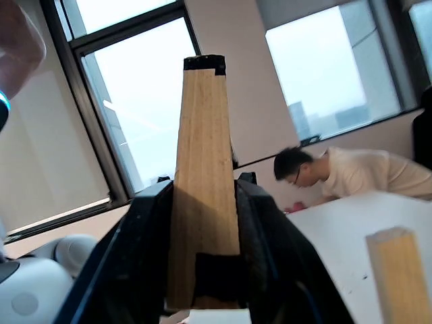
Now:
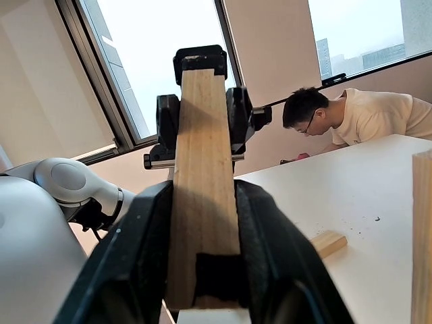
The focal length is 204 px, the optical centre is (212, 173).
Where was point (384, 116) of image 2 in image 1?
[364, 170]
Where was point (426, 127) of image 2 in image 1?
[406, 179]
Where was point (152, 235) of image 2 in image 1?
on the gripper
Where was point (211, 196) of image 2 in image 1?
moved
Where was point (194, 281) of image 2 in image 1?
on the gripper
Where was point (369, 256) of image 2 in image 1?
[365, 315]
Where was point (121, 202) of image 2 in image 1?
hidden
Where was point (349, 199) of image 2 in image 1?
[342, 254]
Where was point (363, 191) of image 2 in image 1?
[354, 245]
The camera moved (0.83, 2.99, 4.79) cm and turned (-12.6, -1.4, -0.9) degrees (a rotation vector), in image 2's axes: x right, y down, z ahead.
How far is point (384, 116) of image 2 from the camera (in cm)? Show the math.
Match in image 1: (364, 170)
Lens distortion: small
Corrected for the turn = (364, 170) rotated by (12.6, 1.4, 0.9) degrees = (377, 126)
Disparity in y = 126 - 116 = 10 px
Pixels from centre = 126 - 173 = -47 px
Depth = (focal length · move down - pixels from centre · move ahead) / disparity = (204 · 2.99 - (-47) · 4.79) / 10 = (609.96 - (-225.13)) / 10 = 835.09 / 10 = 83.5 cm
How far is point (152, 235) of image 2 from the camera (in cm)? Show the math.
Match in image 1: it moves with the camera, so can't triangulate
Depth ≈ 6.3 cm
